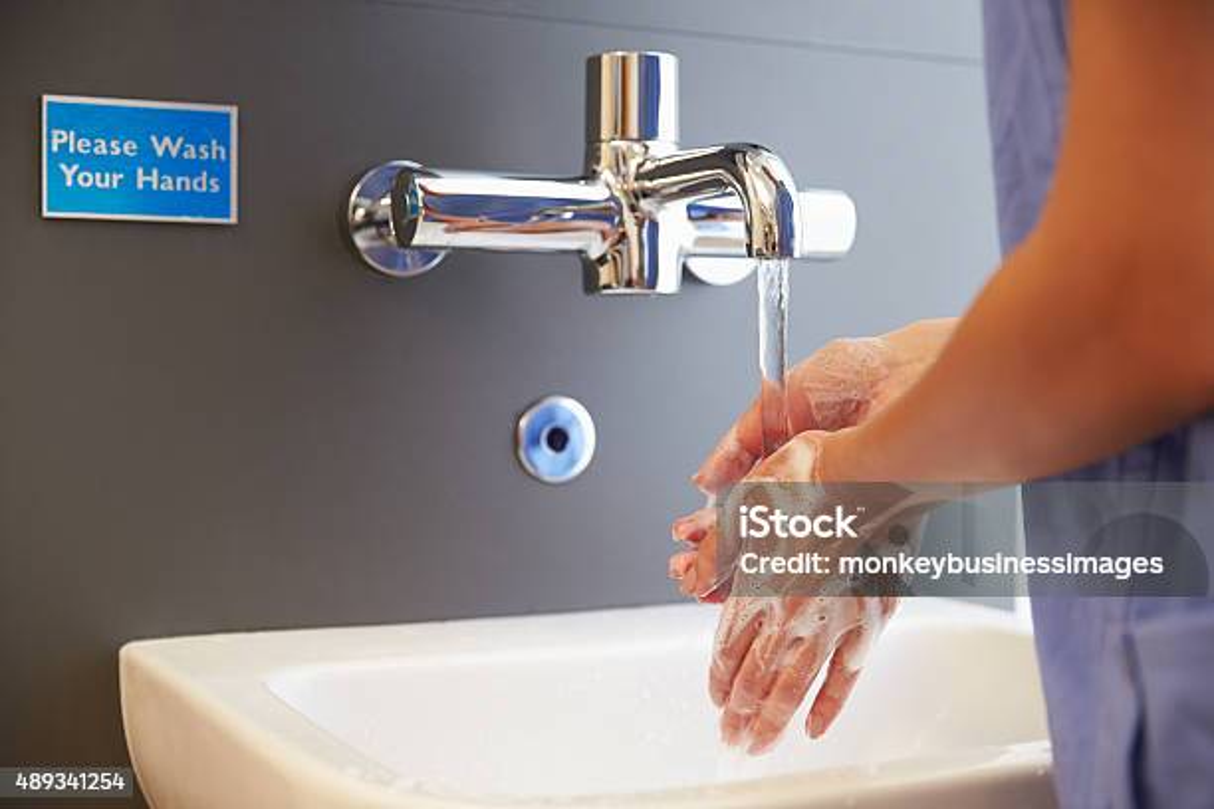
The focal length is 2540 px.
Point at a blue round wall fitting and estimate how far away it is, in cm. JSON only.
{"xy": [556, 439], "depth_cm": 162.8}
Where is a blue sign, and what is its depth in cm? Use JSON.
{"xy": [137, 159], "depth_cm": 149.7}
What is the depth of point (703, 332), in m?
1.677
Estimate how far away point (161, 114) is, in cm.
149.7
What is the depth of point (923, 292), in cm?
175.6
